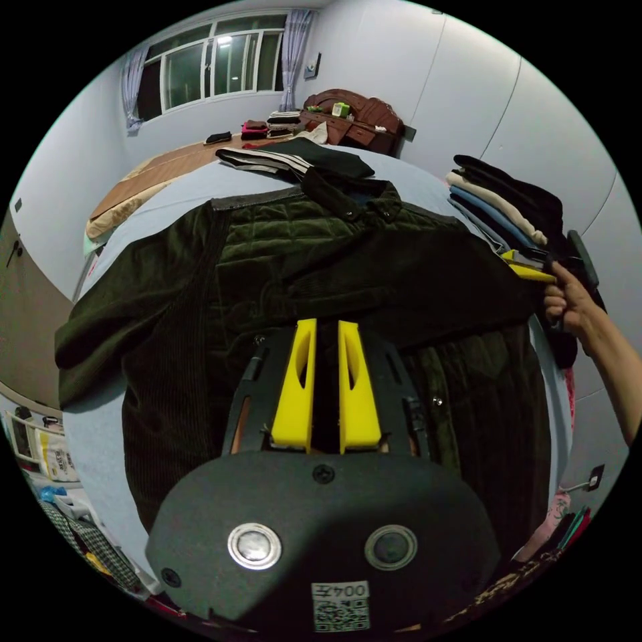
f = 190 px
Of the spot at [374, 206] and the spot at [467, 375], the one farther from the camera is the spot at [374, 206].
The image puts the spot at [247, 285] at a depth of 172 mm.
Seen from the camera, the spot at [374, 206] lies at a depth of 245 mm.
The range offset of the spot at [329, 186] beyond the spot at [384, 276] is 45 mm.
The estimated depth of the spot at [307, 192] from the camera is 253 mm.
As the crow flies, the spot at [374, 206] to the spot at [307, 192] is 108 mm.
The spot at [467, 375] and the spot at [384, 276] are 145 mm apart.
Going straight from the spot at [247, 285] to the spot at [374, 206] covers 219 mm.
